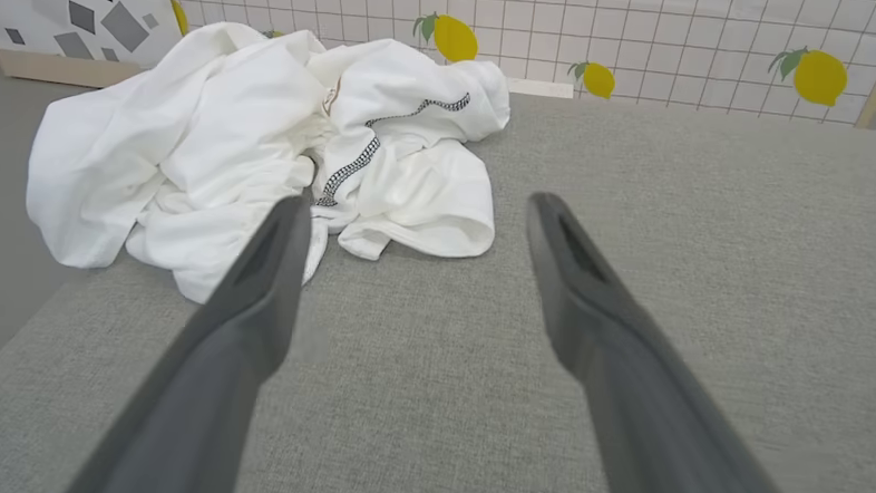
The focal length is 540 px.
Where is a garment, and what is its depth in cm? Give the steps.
Position in the image: (168, 157)
Endpoints: (33, 142), (491, 191)
Size in pixels = √((491 − 33)² + (191 − 142)²) = 461 px
Real size ≈ 26.4 cm
Depth = focal length × real size / size in pixels = 540 × 26.4 / 461 = 30.9 cm
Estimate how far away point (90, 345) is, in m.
0.273
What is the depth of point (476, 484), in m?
0.205
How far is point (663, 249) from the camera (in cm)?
29.8
